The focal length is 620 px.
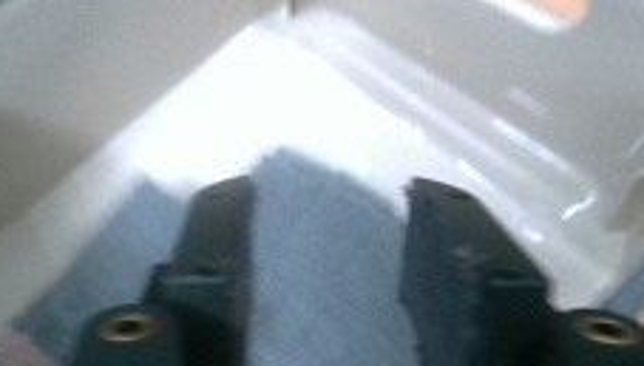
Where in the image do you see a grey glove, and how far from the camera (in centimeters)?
[307,333], 19.8 centimeters

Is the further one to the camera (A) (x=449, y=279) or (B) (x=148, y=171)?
(B) (x=148, y=171)

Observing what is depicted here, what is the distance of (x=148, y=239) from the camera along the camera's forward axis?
0.225 meters

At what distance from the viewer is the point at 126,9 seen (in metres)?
0.226

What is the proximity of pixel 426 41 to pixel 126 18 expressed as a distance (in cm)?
11.2

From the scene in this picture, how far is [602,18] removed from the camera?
0.165 meters

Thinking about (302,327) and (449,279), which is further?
(302,327)

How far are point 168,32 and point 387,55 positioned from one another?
0.087 m

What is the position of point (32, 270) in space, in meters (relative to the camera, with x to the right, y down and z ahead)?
(-0.111, 0.034, 0.227)

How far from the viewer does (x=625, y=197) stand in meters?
0.199

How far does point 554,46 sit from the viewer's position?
0.184 m

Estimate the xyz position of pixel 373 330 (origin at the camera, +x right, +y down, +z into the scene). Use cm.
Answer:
(1.6, 4.7, 19.6)

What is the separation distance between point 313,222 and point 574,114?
0.090 m

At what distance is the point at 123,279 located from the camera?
219mm

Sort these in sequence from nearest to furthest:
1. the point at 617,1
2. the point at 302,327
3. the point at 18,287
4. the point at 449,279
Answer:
the point at 449,279, the point at 617,1, the point at 302,327, the point at 18,287

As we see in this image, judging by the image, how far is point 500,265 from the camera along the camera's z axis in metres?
0.077

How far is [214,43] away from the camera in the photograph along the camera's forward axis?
0.864 ft
